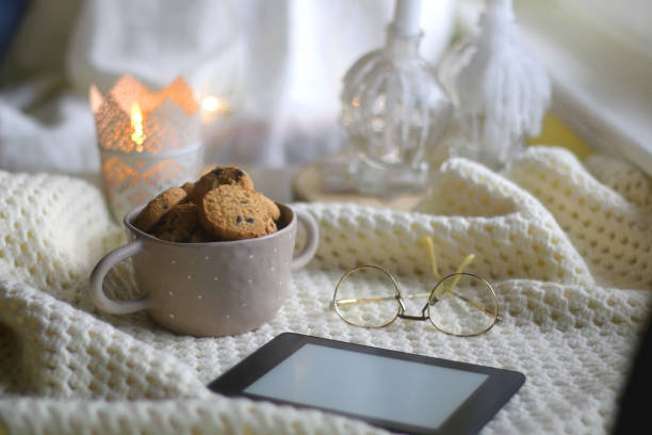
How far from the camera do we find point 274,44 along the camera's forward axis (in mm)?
1314

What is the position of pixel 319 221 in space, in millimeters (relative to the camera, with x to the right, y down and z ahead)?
(-7, 4, 698)

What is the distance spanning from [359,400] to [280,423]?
0.28 feet

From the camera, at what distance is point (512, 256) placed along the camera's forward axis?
67 centimetres

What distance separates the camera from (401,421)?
18.1 inches

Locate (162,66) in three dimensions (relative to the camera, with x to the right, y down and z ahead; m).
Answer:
(-0.30, -0.28, 1.33)

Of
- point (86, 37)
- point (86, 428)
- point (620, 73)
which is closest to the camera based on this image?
point (86, 428)

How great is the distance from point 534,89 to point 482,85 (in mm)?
65

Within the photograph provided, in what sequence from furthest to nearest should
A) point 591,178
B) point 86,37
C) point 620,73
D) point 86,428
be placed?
point 86,37, point 620,73, point 591,178, point 86,428

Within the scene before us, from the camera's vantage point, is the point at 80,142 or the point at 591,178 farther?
the point at 80,142

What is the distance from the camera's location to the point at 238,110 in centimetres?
138

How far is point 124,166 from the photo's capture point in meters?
0.73

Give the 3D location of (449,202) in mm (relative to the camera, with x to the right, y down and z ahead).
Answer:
(128, -16, 749)

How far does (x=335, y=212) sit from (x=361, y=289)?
81mm

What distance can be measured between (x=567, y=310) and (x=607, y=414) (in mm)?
142

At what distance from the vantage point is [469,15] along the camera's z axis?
1333 millimetres

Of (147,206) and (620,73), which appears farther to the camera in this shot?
(620,73)

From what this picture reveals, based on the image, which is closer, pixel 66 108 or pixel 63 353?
pixel 63 353

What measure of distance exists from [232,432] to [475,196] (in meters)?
0.40

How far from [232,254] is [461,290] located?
0.23 metres

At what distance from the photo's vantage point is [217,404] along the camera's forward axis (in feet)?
1.37

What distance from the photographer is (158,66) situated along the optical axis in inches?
52.2

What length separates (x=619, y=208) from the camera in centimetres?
73
